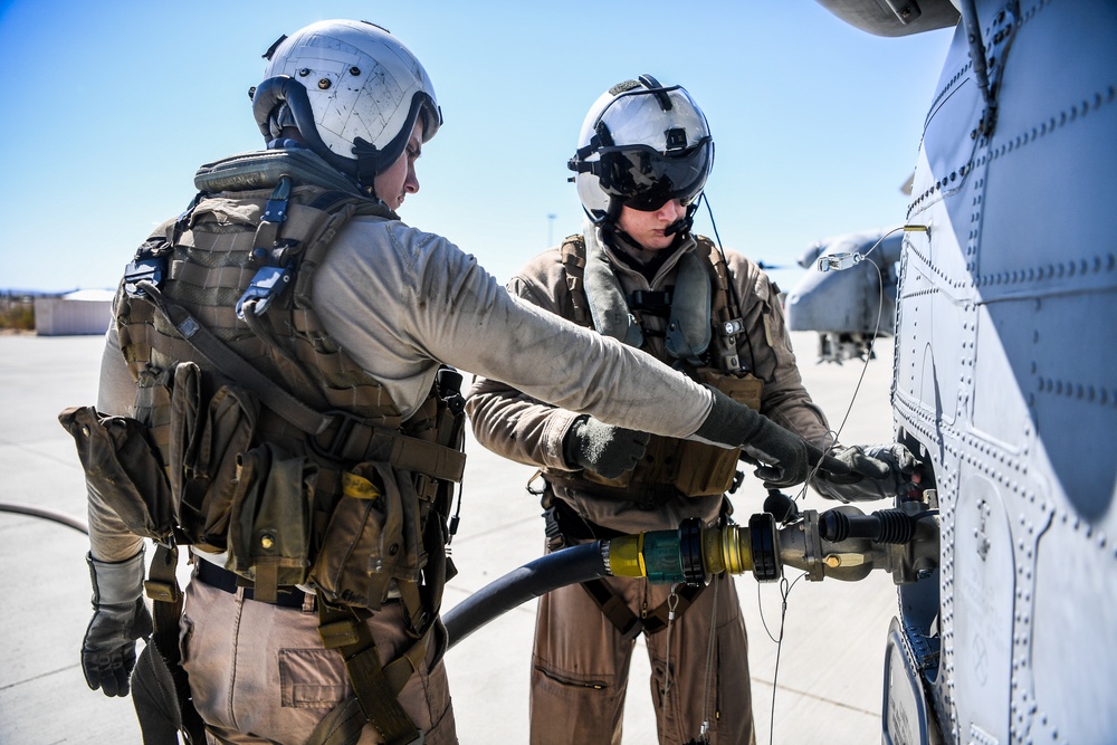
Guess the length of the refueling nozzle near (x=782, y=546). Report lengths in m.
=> 0.52
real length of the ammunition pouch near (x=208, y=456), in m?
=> 0.26
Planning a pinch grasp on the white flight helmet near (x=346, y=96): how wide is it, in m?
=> 0.23
